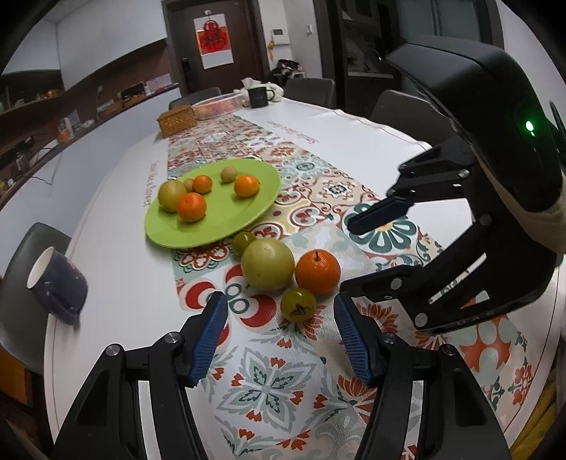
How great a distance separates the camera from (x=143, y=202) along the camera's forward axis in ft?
1.218

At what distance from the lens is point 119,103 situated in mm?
1227

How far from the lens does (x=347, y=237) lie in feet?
0.774

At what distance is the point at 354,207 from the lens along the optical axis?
0.886 ft

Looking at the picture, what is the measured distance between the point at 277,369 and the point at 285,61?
96.93 inches

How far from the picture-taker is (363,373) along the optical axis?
0.068 m

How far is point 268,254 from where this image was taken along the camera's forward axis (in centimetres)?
18.1

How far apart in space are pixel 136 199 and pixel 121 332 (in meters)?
0.312

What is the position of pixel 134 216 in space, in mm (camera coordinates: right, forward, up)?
(-273, 339, 45)

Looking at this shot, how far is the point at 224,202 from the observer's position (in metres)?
0.307

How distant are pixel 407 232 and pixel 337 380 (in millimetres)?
184

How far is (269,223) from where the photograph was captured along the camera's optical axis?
26.9cm

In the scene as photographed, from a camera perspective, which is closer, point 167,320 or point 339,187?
point 167,320

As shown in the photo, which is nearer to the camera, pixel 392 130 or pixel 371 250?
pixel 371 250

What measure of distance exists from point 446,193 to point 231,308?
0.200m

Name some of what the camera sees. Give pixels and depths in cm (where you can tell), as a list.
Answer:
- navy mug [58,283]
- small green fruit [298,304]: 16.3 cm
- big pale-green apple-like fruit [267,264]: 17.8 cm
- long dining table [371,141]: 42.9 cm
- lime-green plate [198,233]: 25.6 cm

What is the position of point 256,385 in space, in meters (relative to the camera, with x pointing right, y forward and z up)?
(-0.018, 0.141, -0.112)
